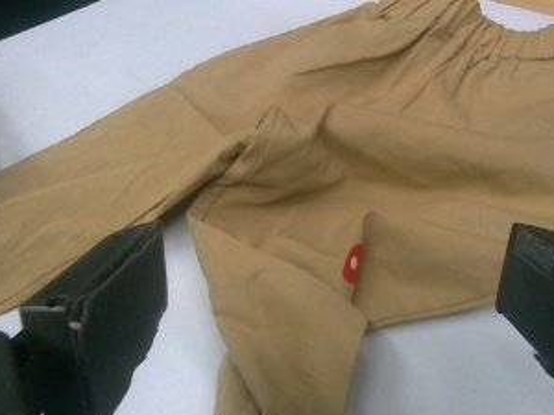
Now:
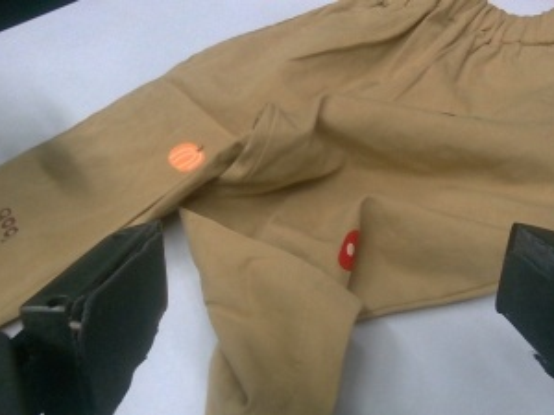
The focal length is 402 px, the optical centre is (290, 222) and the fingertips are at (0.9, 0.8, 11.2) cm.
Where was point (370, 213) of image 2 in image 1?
[372, 227]
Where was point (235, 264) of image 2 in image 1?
[243, 277]
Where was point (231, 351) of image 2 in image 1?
[242, 363]
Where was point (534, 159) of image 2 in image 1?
[531, 171]
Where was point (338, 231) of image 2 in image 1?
[342, 245]
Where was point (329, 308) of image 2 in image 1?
[336, 323]
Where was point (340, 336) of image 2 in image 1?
[348, 351]
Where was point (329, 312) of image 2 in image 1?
[337, 327]
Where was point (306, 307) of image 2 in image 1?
[311, 320]
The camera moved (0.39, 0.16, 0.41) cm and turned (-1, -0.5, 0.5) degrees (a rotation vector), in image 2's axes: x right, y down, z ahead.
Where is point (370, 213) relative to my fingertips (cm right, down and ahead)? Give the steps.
Match in image 1: (372, 227)
Lens distortion: small
With the camera's turn undone = (372, 227) rotated by (1, 0.5, -0.5) degrees = (376, 219)
Disparity in x = 376 - 370 = 6 px, too small to triangulate
Estimated depth ≈ 19.0 cm
Right of the camera = (x - centre x) × depth / focal length = (370 - 290) × 19.0 / 402 = 3.8 cm
Down from the camera = (y - centre y) × depth / focal length = (213 - 222) × 19.0 / 402 = -0.4 cm
Offset = (right, down, depth) - fingertips = (3.8, -0.4, 19.0) - (0.9, 0.8, 11.2) = (2.9, -1.2, 7.8) cm
Between the fingers? no
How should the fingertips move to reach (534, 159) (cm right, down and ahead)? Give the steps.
Match in image 1: (531, 171)
Lens distortion: small
With the camera's turn undone = (531, 171) rotated by (1, 0.5, -0.5) degrees = (536, 161)
Disparity in x = 536 - 534 = 2 px, too small to triangulate
Estimated depth ≈ 21.6 cm
Right of the camera ≈ 13.3 cm
Down from the camera ≈ -3.4 cm
Offset = (right, down, depth) - fingertips = (13.3, -3.4, 21.6) - (0.9, 0.8, 11.2) = (12.4, -4.2, 10.4) cm
Between the fingers? no
